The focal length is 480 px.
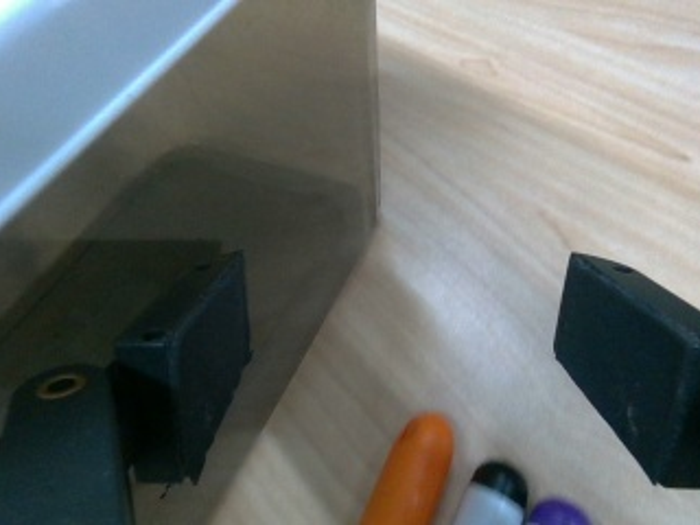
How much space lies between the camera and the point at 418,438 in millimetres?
127

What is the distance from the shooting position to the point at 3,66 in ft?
0.212

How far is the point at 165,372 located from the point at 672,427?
74mm

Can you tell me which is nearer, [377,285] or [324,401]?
[324,401]

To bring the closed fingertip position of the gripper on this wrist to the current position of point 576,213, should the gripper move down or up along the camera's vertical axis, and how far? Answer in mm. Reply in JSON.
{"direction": "up", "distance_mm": 25}

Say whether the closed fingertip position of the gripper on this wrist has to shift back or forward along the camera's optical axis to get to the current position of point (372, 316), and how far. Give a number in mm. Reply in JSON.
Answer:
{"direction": "forward", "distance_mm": 55}

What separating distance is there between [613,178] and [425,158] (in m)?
0.075

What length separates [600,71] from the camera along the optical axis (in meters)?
0.219

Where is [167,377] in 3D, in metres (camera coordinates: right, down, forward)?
(-0.025, 0.016, 0.066)

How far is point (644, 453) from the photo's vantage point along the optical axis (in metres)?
0.075

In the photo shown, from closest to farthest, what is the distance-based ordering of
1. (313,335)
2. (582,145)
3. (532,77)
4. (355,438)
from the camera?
1. (355,438)
2. (313,335)
3. (582,145)
4. (532,77)

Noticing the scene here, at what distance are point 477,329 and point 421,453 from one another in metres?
0.050

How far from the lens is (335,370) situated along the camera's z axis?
15.8 cm

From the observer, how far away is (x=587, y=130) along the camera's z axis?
200 mm

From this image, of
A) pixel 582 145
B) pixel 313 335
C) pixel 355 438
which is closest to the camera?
pixel 355 438

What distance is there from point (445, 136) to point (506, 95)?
0.038m

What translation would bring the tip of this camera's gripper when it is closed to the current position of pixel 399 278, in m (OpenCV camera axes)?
(0.008, 0.000, 0.062)

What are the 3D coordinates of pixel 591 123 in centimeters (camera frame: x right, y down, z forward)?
(10.4, -6.0, 20.1)

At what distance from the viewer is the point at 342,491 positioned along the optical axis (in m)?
0.137

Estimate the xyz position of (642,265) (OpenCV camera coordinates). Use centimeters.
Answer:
(10.0, 0.1, 16.1)

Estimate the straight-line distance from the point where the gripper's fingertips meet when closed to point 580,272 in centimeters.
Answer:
4.0

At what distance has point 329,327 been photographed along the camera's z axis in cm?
16.8

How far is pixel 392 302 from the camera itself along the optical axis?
0.555 feet

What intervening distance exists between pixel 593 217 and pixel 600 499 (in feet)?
0.319

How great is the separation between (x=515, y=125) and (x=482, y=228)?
0.059 m

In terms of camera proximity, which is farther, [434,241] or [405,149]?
[405,149]

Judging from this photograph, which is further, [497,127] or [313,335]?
[497,127]
